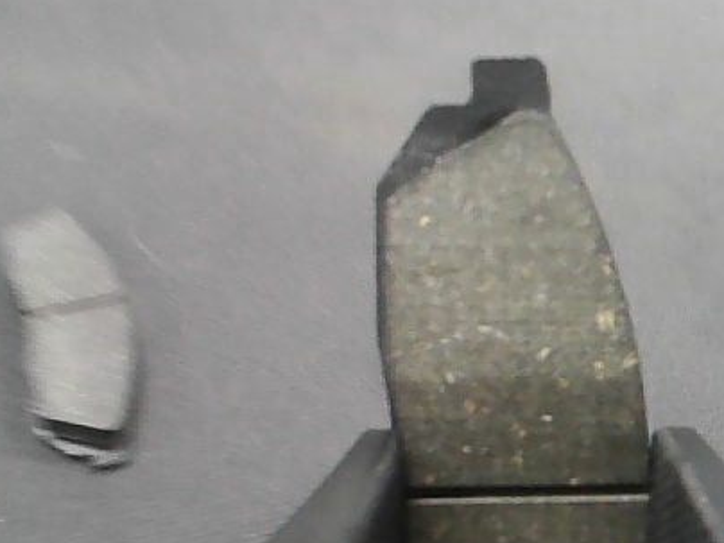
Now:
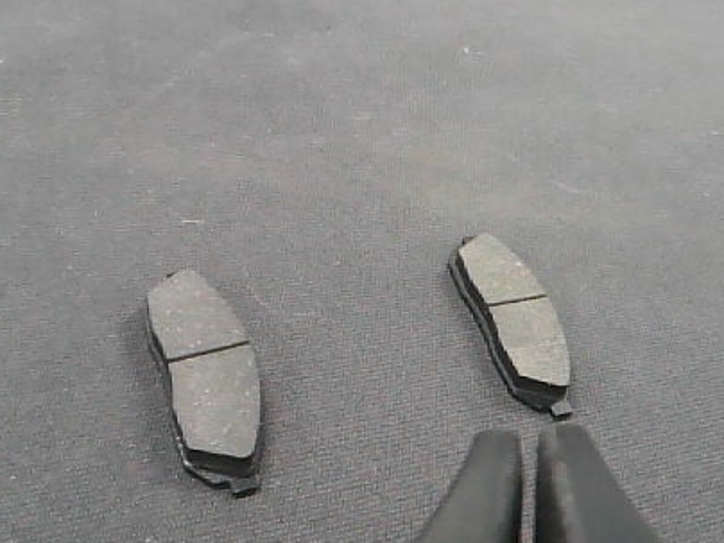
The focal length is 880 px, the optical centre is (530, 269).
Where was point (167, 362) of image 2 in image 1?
[27, 317]
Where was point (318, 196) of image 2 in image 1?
[215, 130]
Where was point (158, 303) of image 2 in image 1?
[23, 248]
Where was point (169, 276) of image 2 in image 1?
[38, 217]
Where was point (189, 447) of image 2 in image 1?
[41, 414]
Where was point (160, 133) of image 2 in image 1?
[37, 49]
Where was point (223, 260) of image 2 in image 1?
[101, 199]
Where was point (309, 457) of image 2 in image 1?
[186, 426]
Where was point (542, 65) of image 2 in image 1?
out of view
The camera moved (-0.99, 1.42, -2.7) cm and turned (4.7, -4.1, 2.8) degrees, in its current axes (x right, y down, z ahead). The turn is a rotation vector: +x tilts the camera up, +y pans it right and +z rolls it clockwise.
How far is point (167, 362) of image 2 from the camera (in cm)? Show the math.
Same point in image 1: (27, 317)
Lens distortion: small
With the camera's turn undone = (27, 317) rotated by (-4.7, 4.1, -2.8) degrees = (108, 409)
Shift in x = 108 - 167 = -59 px
Pixels from centre = 108 - 530 = -422 px
Depth = (focal length × move right - pixels from centre × move ahead) / shift = (880 × (-0.99) - (-422) × (-2.7)) / (-59) = (-871.2 - 1139.4) / (-59) = -2010.6 / (-59) = 34.1 cm
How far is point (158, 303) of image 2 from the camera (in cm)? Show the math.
Same point in image 1: (23, 248)
Lens distortion: small
With the camera's turn undone = (23, 248) rotated by (-4.7, 4.1, -2.8) degrees = (104, 342)
Shift in x = 104 - 158 = -54 px
Pixels from centre = 104 - 530 = -426 px
Depth = (focal length × move right - pixels from centre × move ahead) / shift = (880 × (-0.99) - (-426) × (-2.7)) / (-54) = (-871.2 - 1150.2) / (-54) = -2021.4 / (-54) = 37.4 cm
